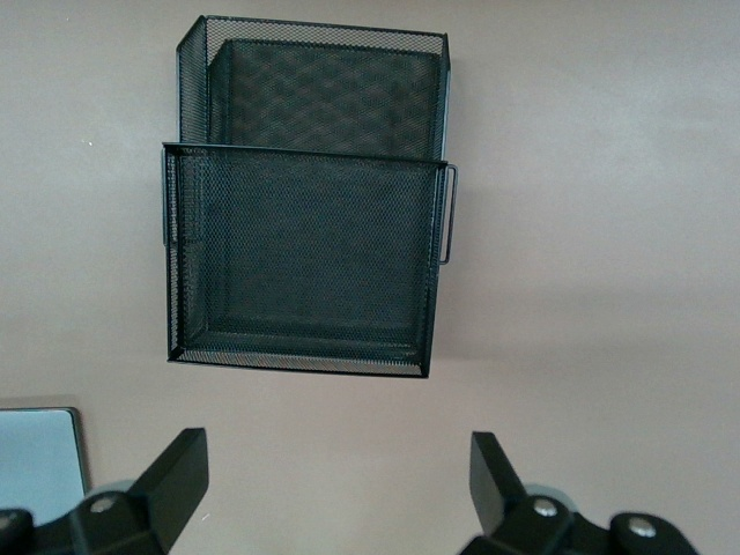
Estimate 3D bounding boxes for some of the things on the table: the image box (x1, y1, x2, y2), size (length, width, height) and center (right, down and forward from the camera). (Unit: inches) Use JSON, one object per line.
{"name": "black mesh basket", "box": [163, 17, 457, 377], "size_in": [14.2, 10.6, 5.8], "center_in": [-1.9, -3.6, 18.4]}

